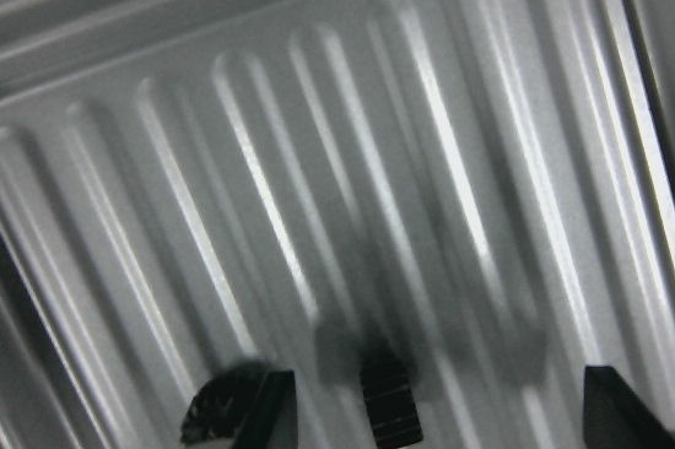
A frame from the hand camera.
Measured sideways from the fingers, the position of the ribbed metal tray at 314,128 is 3.3 centimetres to the left.
